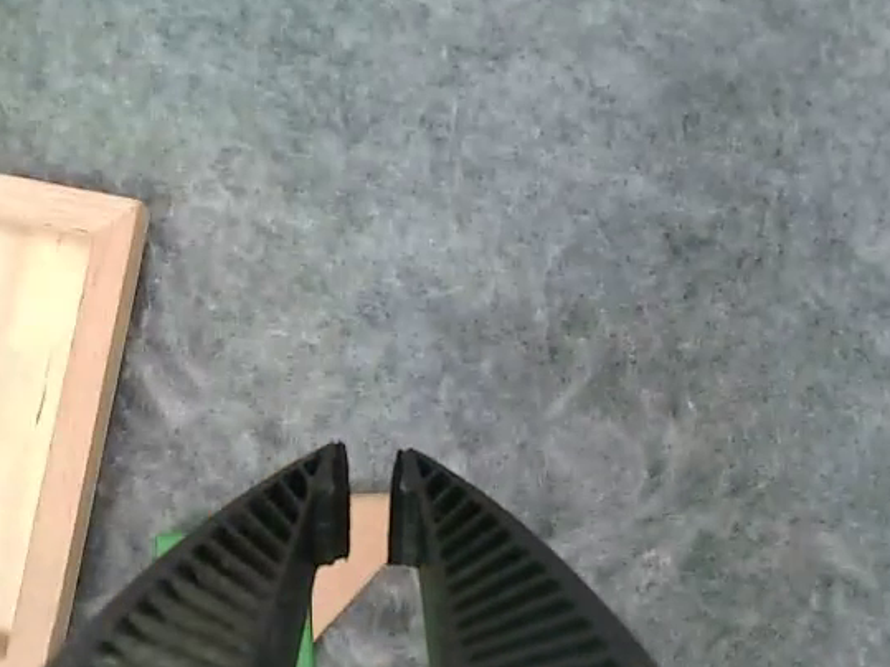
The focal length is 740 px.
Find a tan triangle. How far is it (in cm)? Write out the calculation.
Position in the image: (362, 534)
Edge pixels: (321, 634), (384, 494)
Apparent size = √((384 − 321)² + (634 − 494)²) = 154 px
Real size ≈ 3.8 cm
Distance = focal length × real size / apparent size = 740 × 3.8 / 154 = 18.3 cm
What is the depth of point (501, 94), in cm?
20.2
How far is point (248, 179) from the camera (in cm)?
19.5
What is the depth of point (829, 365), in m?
0.20
